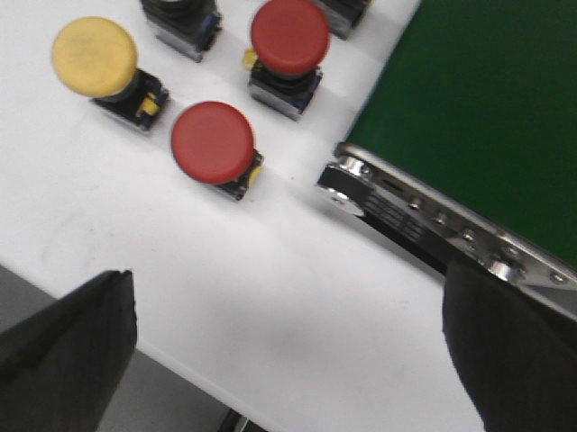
If the yellow button at x=93, y=49 were knocked straight sideways toward the farther of the photo's left and right edges, which edge would it head for, left or right? -> Right
Knock the red button at x=213, y=141 into the yellow button at x=93, y=49: which way does the yellow button at x=93, y=49 go on camera, right or left? -> Left
Cropping away the lower part of the picture bit by bit, which of the red button at x=213, y=141 or the yellow button at x=93, y=49 is the last to remain? -> The yellow button
